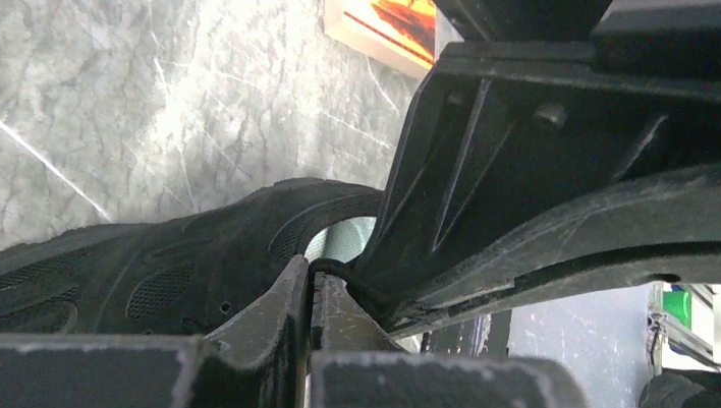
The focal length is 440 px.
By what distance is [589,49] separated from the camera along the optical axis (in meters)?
0.092

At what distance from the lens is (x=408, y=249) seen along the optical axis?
126mm

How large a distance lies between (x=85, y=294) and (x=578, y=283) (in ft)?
0.543

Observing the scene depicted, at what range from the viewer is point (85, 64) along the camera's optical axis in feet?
0.727

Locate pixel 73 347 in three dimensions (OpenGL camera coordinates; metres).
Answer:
(-0.023, -0.011, -0.033)

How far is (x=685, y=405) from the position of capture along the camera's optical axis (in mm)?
610

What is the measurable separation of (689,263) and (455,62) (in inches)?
2.77

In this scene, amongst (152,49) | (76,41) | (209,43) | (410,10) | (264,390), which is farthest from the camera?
(410,10)

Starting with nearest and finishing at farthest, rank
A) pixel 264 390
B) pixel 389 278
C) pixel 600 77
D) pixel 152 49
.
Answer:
1. pixel 264 390
2. pixel 600 77
3. pixel 389 278
4. pixel 152 49

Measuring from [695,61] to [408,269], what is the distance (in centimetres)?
7.5

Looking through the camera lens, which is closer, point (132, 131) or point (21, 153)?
point (21, 153)

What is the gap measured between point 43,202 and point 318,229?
0.135 metres

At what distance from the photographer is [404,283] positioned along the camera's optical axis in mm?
121

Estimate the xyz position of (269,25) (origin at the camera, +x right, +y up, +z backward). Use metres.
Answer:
(-0.063, 0.122, -0.301)

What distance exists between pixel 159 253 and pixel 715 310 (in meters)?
1.085

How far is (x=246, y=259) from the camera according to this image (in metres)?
0.169

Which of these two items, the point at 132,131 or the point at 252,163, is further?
the point at 252,163

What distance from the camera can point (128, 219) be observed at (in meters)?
0.227

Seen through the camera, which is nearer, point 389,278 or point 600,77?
point 600,77

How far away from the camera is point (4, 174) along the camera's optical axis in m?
0.194

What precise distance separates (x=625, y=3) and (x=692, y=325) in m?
0.942

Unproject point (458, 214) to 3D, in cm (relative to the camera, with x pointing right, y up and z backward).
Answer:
(2.6, -0.3, -11.7)

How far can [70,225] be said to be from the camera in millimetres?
209
